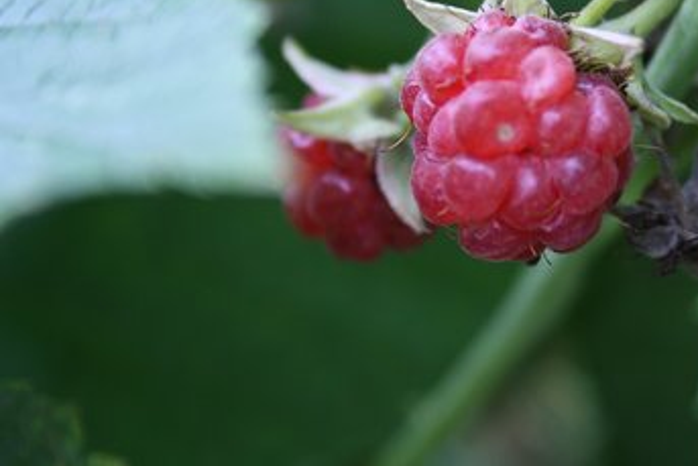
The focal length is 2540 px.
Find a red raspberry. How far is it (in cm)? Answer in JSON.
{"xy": [515, 139], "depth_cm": 19.0}
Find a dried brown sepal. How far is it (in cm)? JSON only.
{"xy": [678, 216], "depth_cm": 20.3}
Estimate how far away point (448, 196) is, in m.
0.189
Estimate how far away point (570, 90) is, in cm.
19.0
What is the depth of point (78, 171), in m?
0.164
